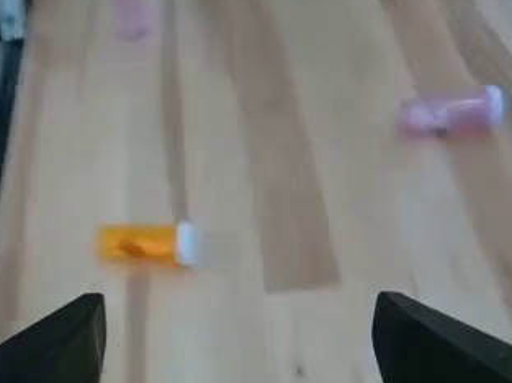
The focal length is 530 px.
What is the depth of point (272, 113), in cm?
40.5
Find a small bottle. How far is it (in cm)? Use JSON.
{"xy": [473, 113], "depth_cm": 36.8}
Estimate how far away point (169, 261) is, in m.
0.35
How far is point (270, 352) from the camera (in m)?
0.31
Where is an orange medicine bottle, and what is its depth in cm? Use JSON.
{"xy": [143, 244], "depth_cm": 34.8}
